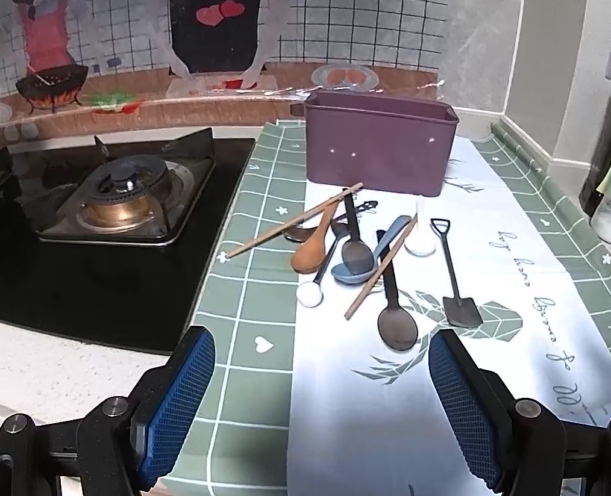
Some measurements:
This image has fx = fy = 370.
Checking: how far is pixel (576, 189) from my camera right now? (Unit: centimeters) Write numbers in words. forty-eight centimetres
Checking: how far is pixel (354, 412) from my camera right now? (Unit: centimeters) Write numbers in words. twenty-four centimetres
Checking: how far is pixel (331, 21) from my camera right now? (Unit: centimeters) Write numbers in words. fifty-four centimetres
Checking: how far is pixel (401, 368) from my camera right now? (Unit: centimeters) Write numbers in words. twenty-seven centimetres
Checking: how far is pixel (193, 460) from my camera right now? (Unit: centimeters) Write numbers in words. twenty centimetres
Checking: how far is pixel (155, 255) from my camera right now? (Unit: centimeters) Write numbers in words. thirty-six centimetres
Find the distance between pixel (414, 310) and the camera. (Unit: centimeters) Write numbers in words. thirty-one centimetres
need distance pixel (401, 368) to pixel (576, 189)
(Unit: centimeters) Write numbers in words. forty-six centimetres
